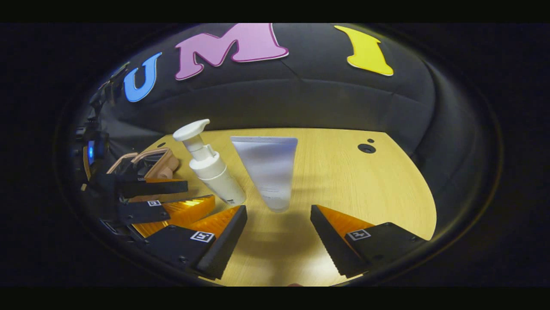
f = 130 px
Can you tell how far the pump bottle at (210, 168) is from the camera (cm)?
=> 14.2
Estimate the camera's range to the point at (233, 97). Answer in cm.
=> 34.3
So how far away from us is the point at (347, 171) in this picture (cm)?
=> 23.1
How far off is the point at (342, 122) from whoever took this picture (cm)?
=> 37.3
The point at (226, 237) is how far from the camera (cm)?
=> 7.9
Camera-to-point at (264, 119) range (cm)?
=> 41.8
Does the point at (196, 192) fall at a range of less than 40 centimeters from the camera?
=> yes
